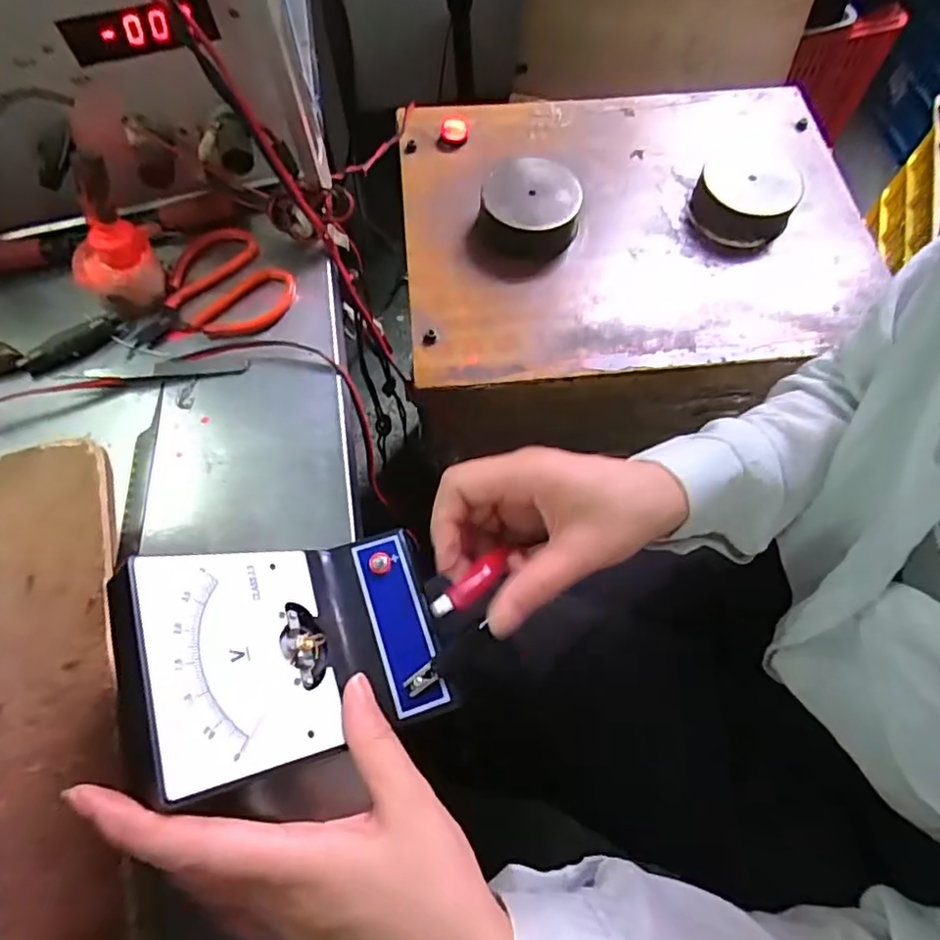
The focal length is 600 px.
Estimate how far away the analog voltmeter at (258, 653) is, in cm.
26.4
